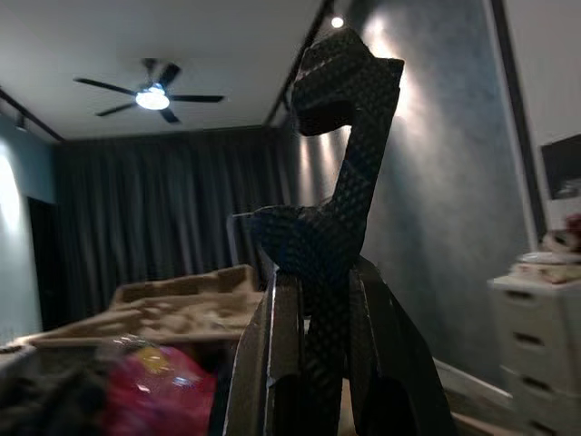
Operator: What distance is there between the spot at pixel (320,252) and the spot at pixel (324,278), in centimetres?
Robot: 0.7
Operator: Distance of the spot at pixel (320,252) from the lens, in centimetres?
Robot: 9.3
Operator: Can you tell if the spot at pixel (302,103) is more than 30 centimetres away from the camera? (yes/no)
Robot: no
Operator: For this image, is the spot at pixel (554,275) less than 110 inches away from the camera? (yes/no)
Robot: yes
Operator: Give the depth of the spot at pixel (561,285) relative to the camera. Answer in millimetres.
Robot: 1063
